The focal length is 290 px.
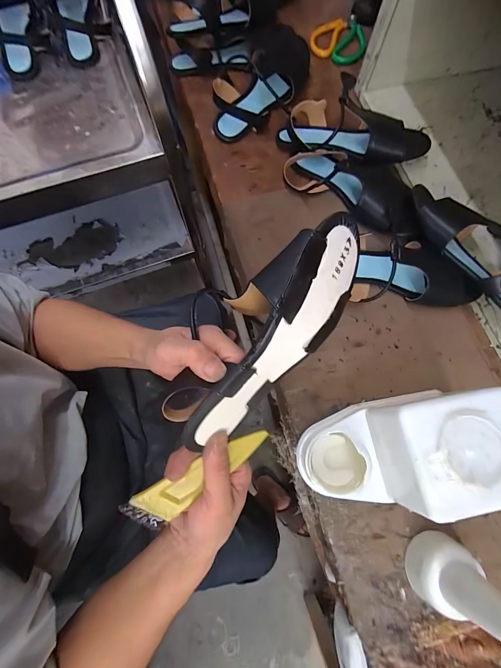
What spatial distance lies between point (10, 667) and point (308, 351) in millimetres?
323

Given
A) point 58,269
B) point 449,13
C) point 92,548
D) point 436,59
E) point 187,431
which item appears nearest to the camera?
point 187,431

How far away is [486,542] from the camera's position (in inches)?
13.56

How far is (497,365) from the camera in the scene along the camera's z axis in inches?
15.85

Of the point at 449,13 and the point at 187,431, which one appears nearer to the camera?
the point at 187,431

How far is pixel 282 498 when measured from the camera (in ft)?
2.912

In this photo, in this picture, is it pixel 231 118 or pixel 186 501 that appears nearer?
pixel 186 501

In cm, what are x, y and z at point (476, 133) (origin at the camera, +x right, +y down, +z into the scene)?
(38.4, -34.1, 50.1)

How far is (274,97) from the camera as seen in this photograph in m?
0.507

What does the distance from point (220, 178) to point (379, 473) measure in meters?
0.485

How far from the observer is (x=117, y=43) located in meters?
0.527

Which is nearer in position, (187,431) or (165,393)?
(187,431)

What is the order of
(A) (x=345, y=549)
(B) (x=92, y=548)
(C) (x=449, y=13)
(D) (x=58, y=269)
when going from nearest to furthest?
(A) (x=345, y=549) < (B) (x=92, y=548) < (C) (x=449, y=13) < (D) (x=58, y=269)

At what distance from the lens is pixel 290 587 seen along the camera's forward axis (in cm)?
89.9

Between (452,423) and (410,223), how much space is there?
0.275m

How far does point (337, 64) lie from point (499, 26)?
26.6cm

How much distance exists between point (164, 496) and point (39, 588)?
0.407ft

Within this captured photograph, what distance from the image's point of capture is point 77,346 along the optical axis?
34.3 centimetres

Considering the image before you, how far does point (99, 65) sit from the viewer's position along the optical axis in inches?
20.12

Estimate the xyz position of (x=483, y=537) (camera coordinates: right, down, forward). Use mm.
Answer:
(274, 240, 347)

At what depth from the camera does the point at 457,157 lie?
1.592 ft

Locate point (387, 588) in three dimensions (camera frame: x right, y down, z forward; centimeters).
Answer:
(15.3, 28.6, 33.1)

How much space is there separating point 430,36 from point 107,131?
0.550m
